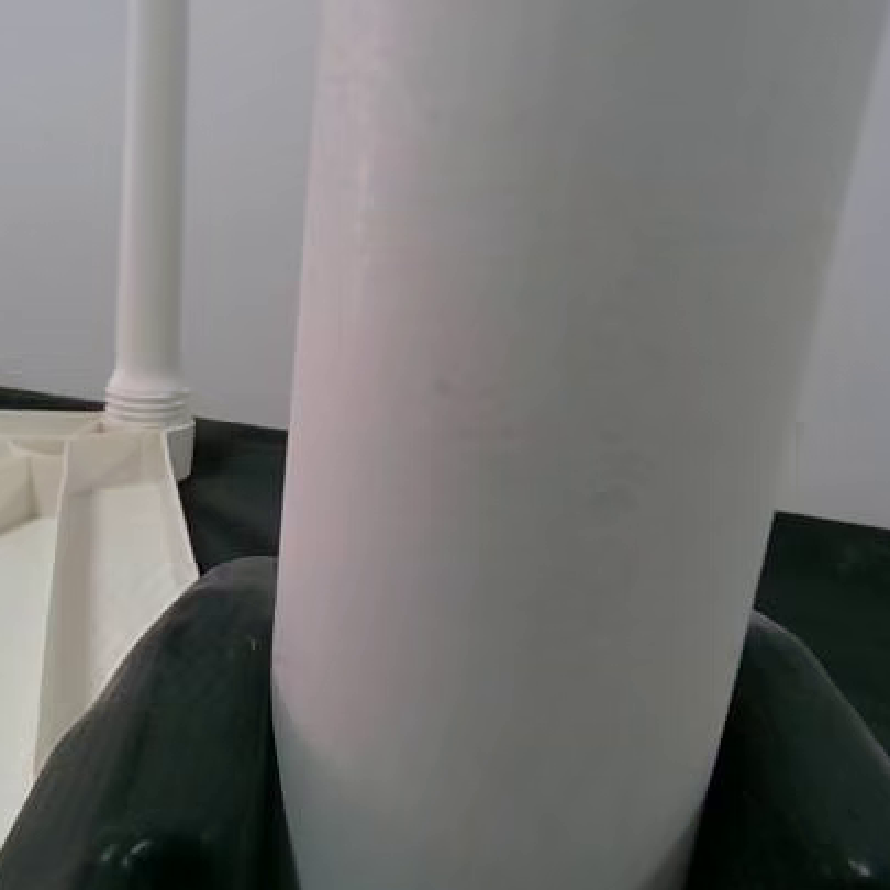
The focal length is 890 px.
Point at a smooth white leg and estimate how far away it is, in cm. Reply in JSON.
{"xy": [576, 198], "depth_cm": 5.1}
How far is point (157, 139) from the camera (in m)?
0.458
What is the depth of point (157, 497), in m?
0.456
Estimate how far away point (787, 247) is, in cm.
5.3
